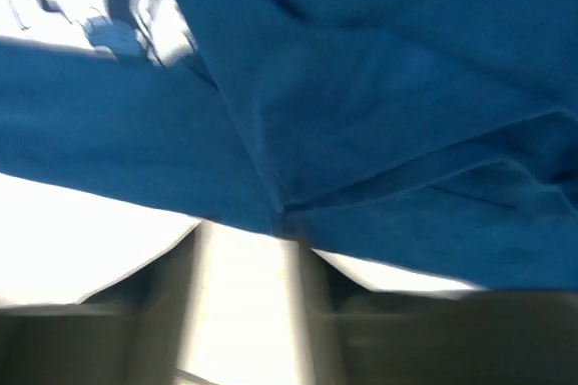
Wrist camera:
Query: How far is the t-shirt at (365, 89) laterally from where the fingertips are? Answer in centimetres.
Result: 5.2 centimeters right or so.
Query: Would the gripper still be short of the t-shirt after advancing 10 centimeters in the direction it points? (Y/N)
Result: N
